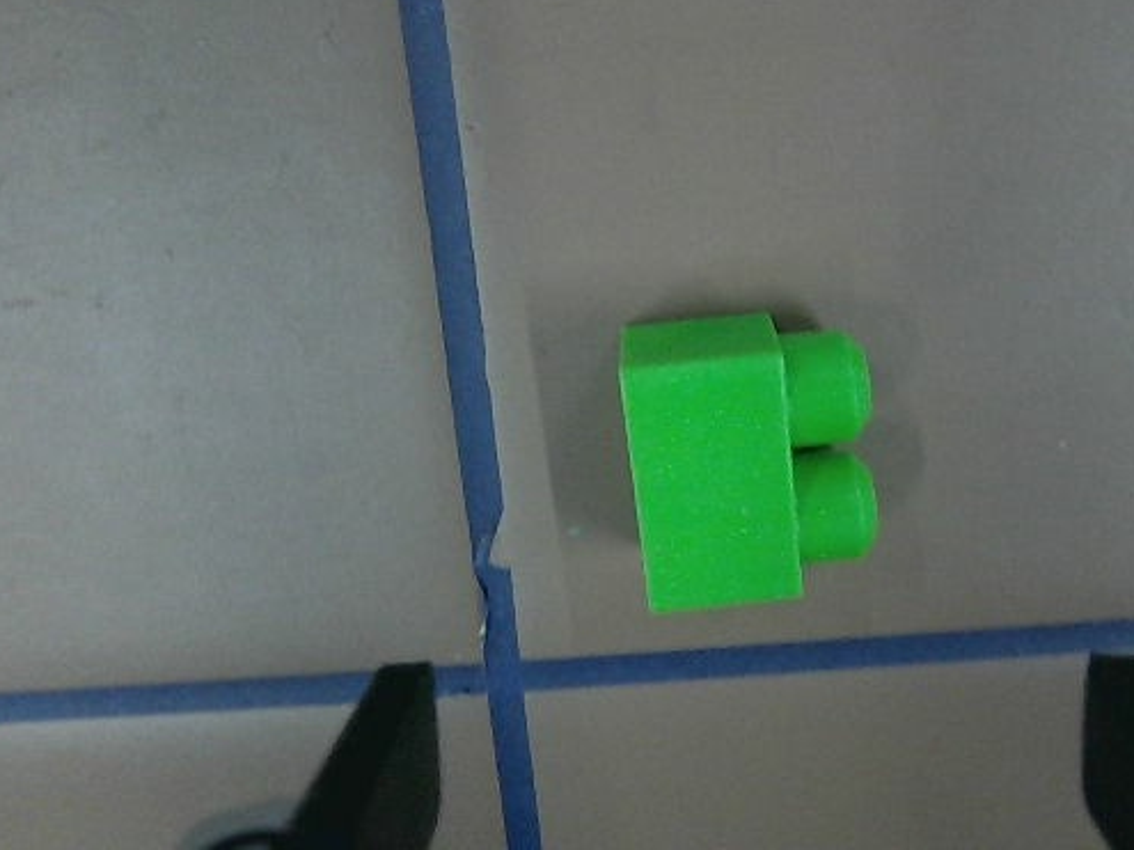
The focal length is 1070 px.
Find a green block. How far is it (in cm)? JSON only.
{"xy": [734, 404], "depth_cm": 24.1}
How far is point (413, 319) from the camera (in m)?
0.268
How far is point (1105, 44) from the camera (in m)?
0.250
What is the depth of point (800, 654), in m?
0.298
